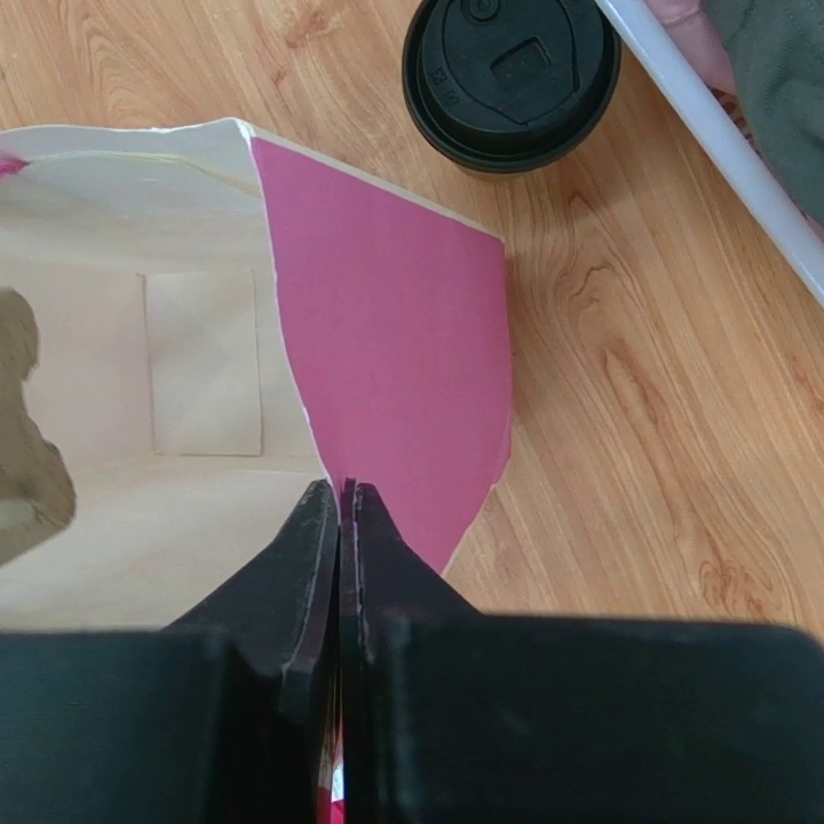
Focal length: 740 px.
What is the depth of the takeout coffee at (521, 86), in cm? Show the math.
Physical size ≈ 8.6 cm
Edge pixels: (404, 86), (615, 86)
Size in pixels = 615 − 404 = 211 px
Depth = focal length × physical size / size in pixels = 740 × 8.6 / 211 = 30.2 cm
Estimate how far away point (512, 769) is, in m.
0.030
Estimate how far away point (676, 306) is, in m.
0.388
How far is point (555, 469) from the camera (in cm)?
40.4
